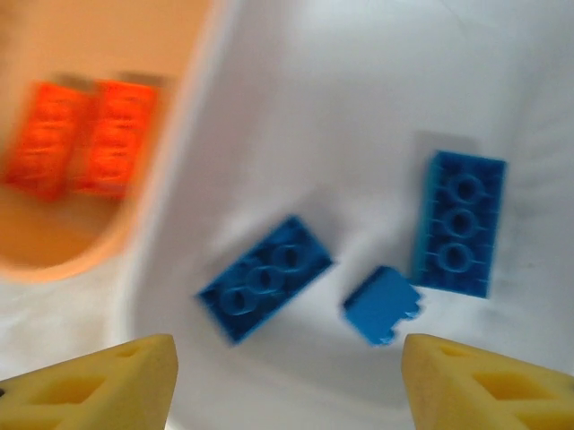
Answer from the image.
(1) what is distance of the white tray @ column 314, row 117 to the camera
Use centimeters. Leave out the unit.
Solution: 19.7
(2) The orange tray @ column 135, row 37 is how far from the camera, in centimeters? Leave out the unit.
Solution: 21.3
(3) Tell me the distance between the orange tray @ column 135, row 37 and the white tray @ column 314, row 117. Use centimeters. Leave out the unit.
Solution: 12.1
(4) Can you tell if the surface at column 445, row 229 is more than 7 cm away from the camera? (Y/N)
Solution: Y
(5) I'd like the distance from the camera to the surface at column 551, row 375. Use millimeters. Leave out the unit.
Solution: 67
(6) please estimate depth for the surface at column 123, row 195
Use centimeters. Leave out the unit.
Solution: 19.5
